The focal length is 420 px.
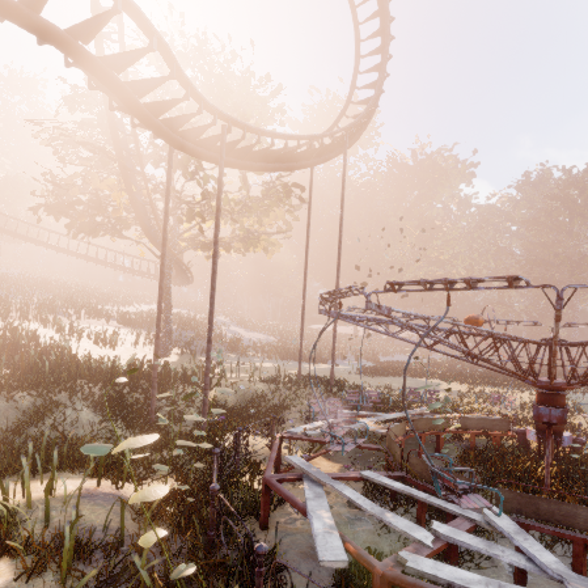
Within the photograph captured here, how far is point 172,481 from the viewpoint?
9607 millimetres

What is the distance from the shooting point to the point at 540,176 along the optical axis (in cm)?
7661

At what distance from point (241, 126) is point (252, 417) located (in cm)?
1037

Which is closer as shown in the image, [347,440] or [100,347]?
[347,440]

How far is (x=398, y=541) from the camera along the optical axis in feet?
22.8

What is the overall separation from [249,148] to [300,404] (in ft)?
32.4

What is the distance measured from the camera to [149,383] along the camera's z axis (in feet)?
49.4

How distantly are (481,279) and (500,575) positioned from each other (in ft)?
17.1

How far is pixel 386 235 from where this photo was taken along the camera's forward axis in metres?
64.9

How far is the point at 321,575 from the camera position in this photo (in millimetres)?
5813

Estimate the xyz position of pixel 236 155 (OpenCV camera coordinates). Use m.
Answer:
(-2.04, -4.89, 15.37)

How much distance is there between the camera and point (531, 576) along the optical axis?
655 cm

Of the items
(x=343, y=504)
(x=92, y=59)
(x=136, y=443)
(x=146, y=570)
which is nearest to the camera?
(x=136, y=443)

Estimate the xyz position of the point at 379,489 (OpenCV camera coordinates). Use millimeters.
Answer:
(1823, 4191, 8663)

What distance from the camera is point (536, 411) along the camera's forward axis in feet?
27.5

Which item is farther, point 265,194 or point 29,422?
point 265,194

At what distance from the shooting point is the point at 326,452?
40.8 ft

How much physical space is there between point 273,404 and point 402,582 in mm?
13329

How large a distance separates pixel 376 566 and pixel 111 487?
637cm

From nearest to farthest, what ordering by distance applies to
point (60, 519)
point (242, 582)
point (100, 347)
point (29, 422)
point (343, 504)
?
point (242, 582), point (60, 519), point (343, 504), point (29, 422), point (100, 347)

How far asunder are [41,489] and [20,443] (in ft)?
11.8

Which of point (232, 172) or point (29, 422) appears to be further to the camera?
point (232, 172)

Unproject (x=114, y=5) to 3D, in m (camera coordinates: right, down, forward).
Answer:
(-3.38, -5.41, 8.38)
